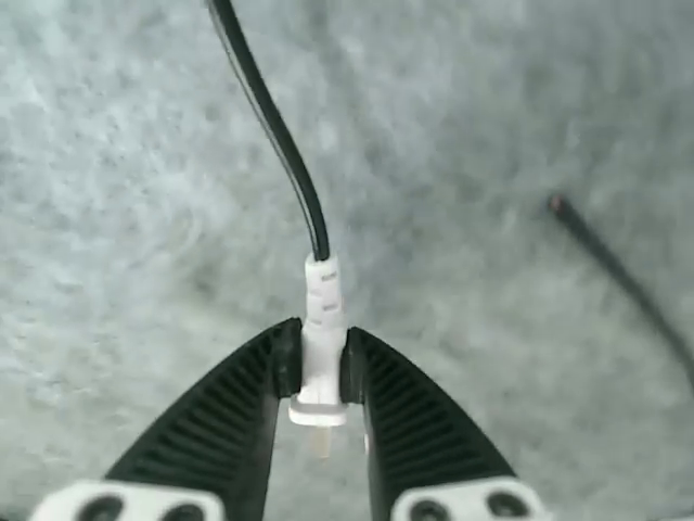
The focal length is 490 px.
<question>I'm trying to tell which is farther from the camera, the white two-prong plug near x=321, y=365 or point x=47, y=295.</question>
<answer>Point x=47, y=295.</answer>
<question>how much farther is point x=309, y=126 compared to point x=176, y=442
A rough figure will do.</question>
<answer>3 cm.</answer>
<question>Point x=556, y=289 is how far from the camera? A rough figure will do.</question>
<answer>14 cm.</answer>
